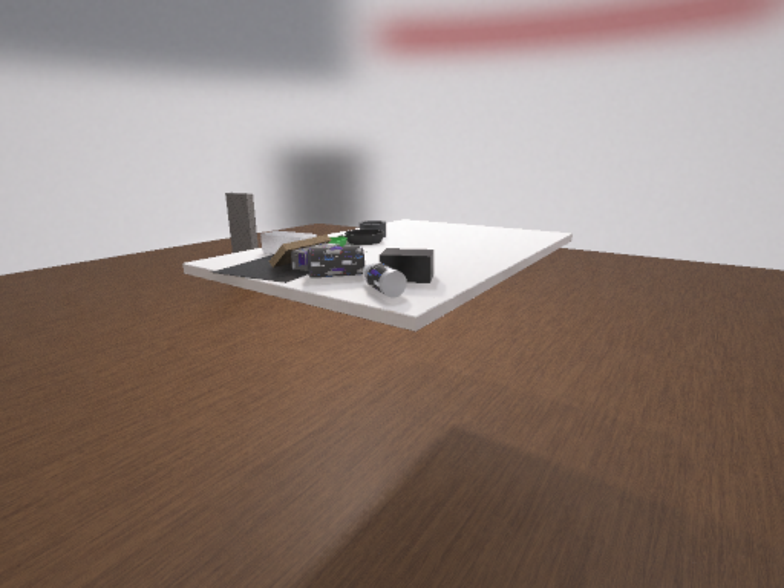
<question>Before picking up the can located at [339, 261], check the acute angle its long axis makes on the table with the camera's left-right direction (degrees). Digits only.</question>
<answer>14</answer>
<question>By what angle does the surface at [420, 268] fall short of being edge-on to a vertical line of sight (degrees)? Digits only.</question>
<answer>0</answer>
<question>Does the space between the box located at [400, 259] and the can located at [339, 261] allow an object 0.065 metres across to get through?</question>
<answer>No</answer>
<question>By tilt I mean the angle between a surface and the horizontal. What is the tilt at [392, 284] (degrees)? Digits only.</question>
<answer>89</answer>
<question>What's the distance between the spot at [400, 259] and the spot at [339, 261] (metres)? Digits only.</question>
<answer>0.136</answer>
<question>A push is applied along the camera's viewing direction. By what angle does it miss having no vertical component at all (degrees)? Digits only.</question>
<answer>17</answer>
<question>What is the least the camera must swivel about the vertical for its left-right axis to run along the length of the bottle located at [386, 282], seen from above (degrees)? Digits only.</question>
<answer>64</answer>
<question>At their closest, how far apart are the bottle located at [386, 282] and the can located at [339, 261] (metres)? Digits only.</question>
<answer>0.042</answer>
